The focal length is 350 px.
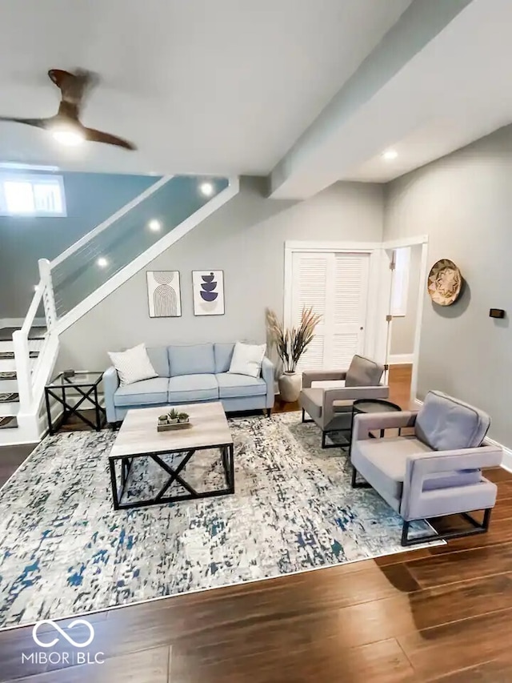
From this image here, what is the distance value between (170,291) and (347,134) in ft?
9.95

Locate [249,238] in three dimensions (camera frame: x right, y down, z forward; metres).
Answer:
(-0.10, -1.46, 4.99)

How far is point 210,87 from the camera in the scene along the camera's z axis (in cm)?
242

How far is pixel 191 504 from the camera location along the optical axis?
2746mm

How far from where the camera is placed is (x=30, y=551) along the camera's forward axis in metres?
2.28

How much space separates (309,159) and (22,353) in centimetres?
355

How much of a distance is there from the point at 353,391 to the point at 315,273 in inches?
90.0

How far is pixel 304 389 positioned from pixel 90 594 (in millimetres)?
2749

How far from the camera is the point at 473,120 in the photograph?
306 cm

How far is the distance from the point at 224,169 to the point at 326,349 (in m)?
2.94

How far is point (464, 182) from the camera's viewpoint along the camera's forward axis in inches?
148

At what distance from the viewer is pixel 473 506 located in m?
2.34

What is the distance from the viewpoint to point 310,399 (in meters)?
3.84

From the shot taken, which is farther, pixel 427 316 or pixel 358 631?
pixel 427 316

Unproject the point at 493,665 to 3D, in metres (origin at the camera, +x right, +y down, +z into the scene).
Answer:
(1.09, 1.49, 1.62)

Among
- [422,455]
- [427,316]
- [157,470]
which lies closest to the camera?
[422,455]

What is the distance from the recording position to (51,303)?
4555 millimetres

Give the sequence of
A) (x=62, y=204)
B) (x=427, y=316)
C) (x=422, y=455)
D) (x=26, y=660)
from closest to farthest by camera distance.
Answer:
(x=26, y=660) → (x=422, y=455) → (x=427, y=316) → (x=62, y=204)

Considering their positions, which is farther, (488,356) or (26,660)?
(488,356)

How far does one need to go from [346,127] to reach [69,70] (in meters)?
1.86

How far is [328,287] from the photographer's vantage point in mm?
5328

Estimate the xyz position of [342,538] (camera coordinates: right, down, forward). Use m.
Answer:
(0.58, 1.33, 2.37)
